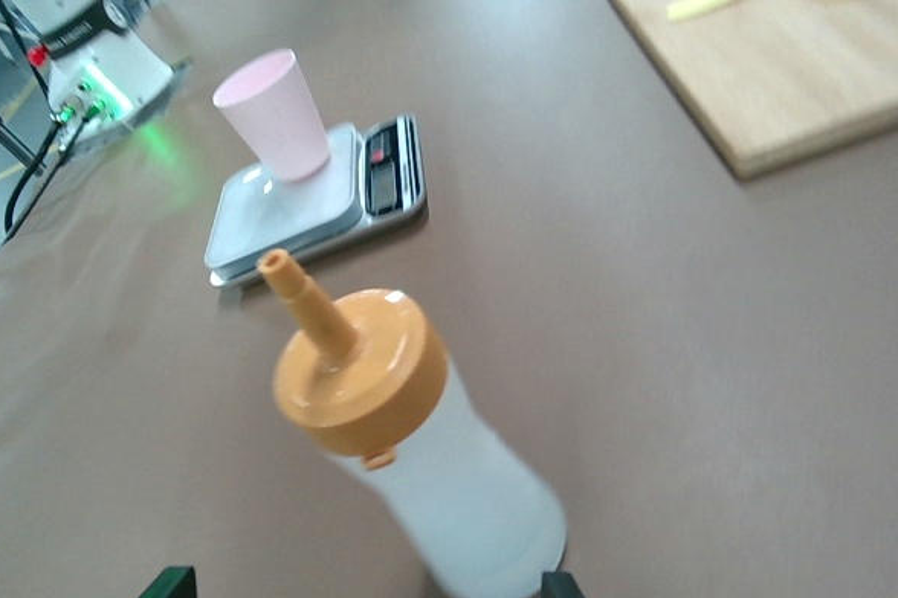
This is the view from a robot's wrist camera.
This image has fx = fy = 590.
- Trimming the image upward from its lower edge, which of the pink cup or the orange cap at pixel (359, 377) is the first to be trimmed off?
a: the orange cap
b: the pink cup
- a
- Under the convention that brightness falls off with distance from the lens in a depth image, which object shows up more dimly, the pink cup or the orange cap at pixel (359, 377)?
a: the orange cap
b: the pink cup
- b
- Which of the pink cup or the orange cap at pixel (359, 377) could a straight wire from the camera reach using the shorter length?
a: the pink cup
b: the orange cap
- b
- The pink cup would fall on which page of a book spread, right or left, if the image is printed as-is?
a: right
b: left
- b
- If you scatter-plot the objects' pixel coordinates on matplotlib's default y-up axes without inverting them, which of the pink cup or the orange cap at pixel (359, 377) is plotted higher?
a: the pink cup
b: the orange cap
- b
